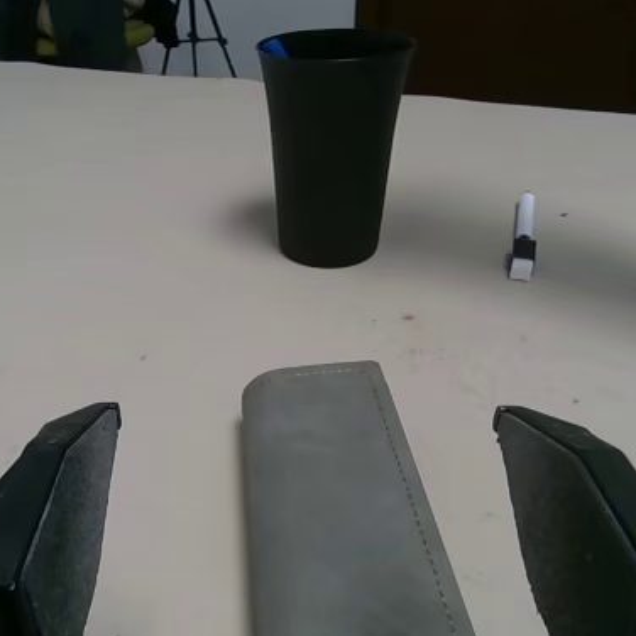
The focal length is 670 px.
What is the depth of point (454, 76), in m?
2.005
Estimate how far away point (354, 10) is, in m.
2.065
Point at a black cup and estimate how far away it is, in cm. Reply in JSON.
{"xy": [335, 82], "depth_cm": 31.3}
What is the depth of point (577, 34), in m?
1.834
